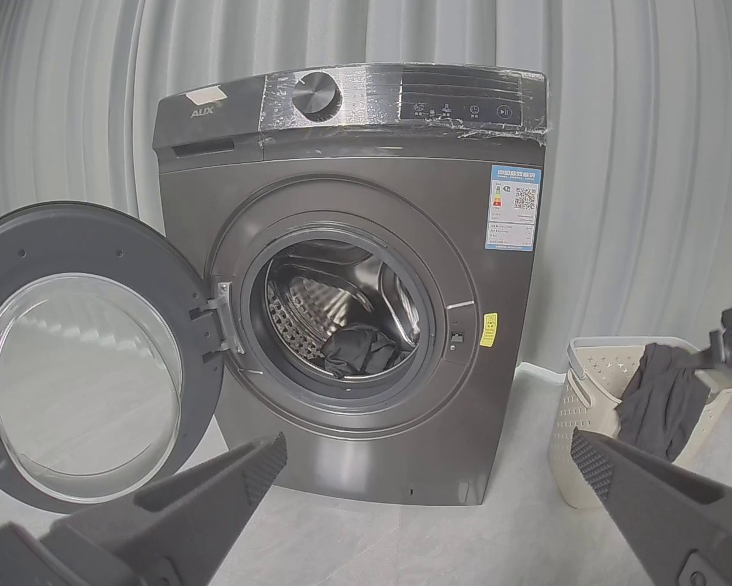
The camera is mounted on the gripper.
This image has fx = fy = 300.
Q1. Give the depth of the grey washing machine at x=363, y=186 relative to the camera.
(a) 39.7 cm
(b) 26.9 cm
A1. a

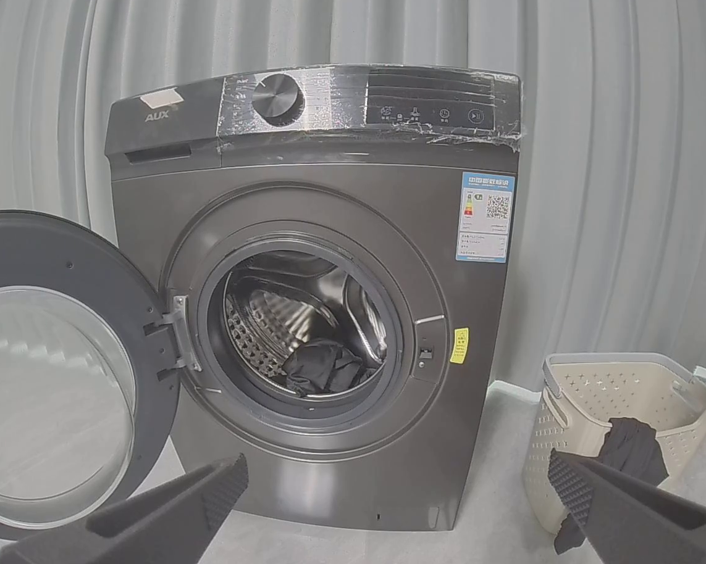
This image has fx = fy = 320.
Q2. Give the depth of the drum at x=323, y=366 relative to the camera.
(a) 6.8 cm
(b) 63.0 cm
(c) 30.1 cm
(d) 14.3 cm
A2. b

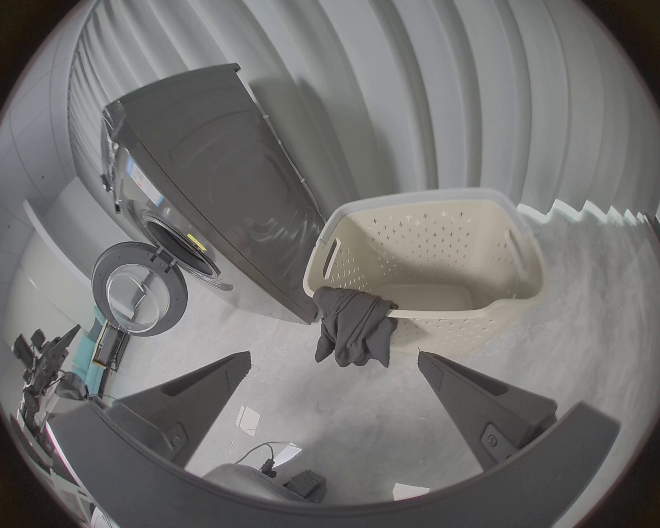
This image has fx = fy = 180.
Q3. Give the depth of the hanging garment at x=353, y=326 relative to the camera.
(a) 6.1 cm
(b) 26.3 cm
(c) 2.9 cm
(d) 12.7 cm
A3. b

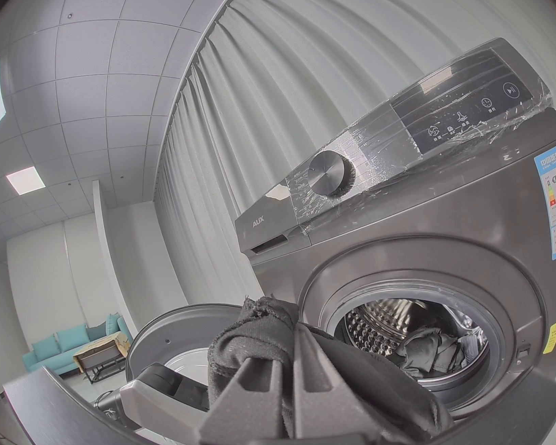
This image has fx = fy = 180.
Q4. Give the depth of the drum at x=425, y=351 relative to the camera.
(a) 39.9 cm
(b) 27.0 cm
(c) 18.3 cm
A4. b

